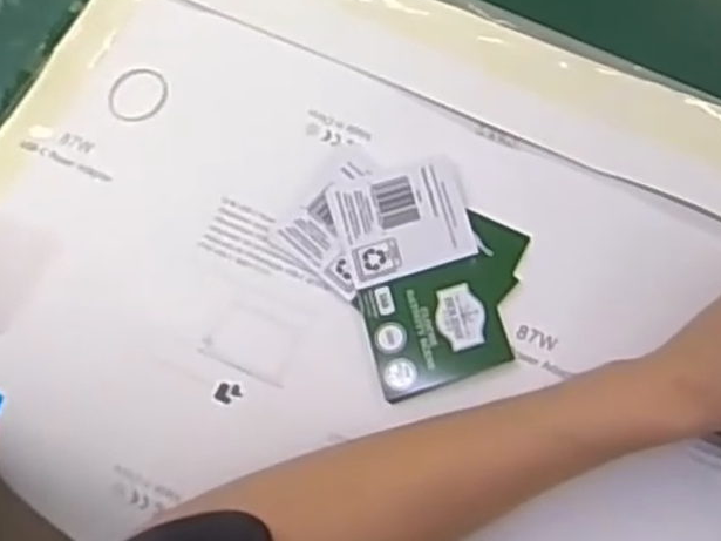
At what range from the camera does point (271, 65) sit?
56.7 cm

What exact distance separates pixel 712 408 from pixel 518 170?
178 millimetres

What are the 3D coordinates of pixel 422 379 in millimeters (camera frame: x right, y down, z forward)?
(36, 57, 491)

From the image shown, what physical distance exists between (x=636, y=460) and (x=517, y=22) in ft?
0.889

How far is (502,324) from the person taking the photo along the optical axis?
1.625ft

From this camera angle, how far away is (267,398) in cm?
50.9

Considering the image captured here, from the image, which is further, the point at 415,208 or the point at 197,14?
the point at 197,14

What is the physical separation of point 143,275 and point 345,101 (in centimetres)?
15.0

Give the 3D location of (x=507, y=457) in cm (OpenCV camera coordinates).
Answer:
(7.1, 8.7, 43.0)

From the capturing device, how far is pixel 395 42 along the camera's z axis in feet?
1.850

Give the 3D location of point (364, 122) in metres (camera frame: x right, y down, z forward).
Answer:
(0.005, -0.088, 0.542)

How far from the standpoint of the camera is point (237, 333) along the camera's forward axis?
0.521m

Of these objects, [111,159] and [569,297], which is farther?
[111,159]

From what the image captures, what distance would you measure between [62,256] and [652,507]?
1.150 feet

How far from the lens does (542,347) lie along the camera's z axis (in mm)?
489

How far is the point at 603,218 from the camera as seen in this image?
0.499m

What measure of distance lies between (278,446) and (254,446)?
0.012 meters

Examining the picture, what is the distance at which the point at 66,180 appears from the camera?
0.566 m

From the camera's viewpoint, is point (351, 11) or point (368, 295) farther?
point (351, 11)

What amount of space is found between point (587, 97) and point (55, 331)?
1.082 feet

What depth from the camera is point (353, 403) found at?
498 mm
